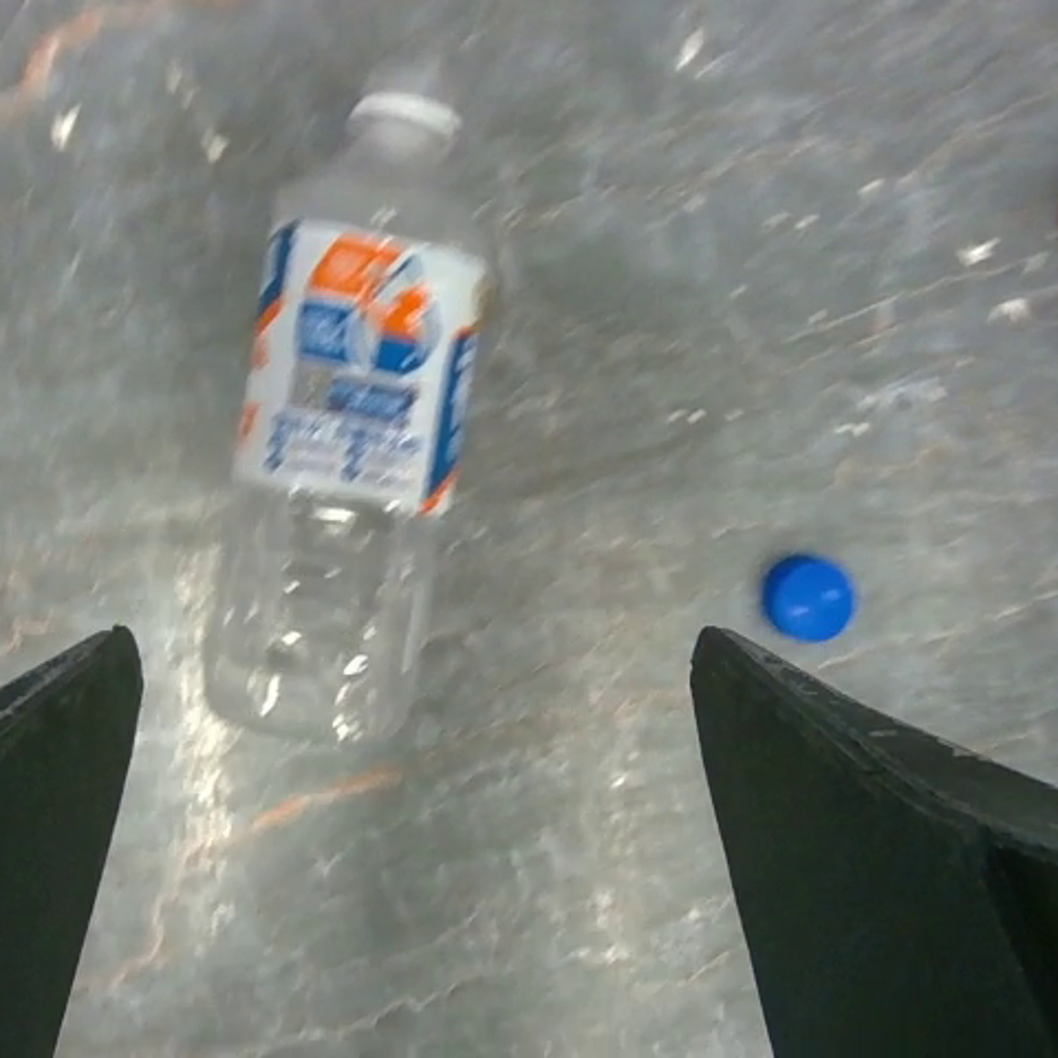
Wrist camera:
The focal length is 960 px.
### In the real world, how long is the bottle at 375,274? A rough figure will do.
22cm

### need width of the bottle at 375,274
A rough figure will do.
6cm

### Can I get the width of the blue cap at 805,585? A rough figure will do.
3cm

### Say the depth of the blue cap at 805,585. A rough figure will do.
33cm

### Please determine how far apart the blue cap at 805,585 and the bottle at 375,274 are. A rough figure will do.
18cm

